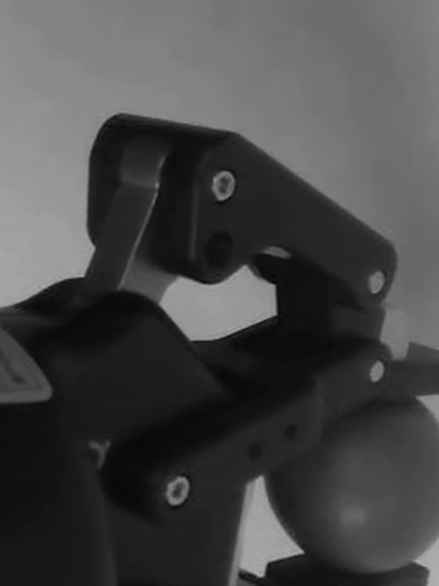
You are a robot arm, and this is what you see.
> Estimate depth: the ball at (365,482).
19.2 cm
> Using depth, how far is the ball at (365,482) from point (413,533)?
1.5 cm
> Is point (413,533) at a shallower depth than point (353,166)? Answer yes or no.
Yes
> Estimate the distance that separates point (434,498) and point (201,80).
19.8 cm
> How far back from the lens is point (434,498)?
19.8 cm
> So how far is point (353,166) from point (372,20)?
4.2 cm
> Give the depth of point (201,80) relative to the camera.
35.7 cm
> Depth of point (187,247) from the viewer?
14.9 cm
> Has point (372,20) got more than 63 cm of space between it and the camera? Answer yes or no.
No
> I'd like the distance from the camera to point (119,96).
37.9 cm
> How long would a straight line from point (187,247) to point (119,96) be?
24.0 cm
